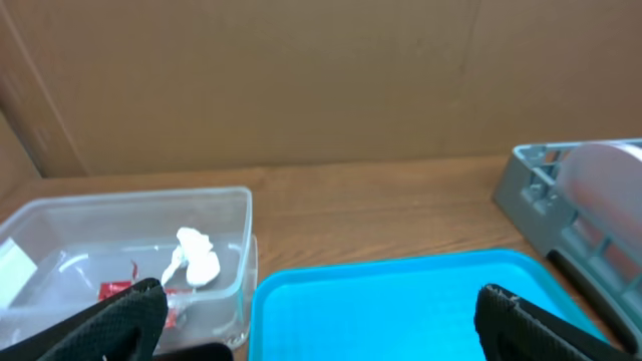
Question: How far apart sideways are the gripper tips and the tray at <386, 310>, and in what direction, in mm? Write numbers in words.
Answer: Right by eighty-five millimetres

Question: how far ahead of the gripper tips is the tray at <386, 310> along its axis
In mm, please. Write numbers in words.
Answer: Two hundred thirty-six millimetres

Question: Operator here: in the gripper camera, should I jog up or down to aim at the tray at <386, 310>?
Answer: Down

